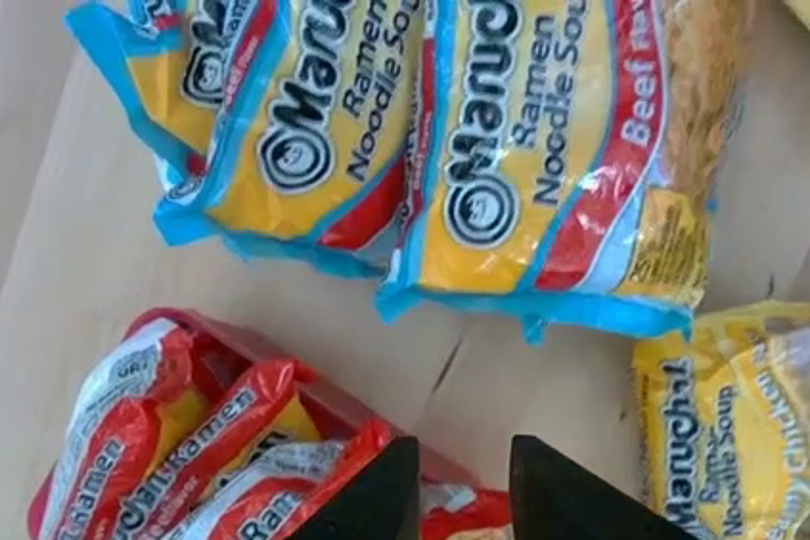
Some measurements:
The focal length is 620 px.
claw tip to the blue packets at x=399, y=142 distance: 5 inches
